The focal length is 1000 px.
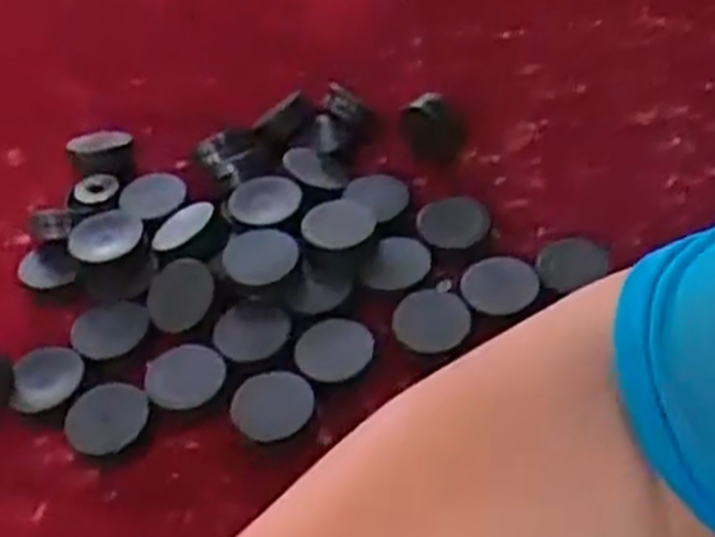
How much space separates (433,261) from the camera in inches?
17.06

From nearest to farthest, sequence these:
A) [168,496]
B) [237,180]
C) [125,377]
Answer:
[168,496] → [125,377] → [237,180]

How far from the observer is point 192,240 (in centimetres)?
44.8

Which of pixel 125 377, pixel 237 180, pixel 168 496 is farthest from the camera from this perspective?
pixel 237 180

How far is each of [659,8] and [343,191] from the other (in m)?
0.201

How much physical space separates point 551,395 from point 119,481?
170 mm

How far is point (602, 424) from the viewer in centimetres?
30.5

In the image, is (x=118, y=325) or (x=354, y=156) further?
(x=354, y=156)

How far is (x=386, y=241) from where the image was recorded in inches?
17.27

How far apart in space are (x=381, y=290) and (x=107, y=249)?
125mm

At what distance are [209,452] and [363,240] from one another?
0.114 meters

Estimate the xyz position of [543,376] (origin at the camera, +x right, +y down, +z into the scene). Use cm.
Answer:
(5.9, 3.4, 31.9)

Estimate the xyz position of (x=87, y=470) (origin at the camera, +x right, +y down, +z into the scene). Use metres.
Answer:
(-0.104, 0.078, 0.389)

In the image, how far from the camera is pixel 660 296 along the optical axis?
30.1 centimetres

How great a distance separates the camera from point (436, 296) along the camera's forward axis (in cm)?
42.1

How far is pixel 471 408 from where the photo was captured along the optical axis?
316 mm

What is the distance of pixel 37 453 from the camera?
0.398 m

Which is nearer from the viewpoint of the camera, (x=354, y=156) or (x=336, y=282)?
(x=336, y=282)

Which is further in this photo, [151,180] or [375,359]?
[151,180]

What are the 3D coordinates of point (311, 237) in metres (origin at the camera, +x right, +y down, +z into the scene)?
(-0.020, -0.014, 0.438)

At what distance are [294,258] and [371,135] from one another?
0.290ft

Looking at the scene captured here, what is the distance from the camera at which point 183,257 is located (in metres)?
0.440

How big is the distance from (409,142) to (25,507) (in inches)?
9.34
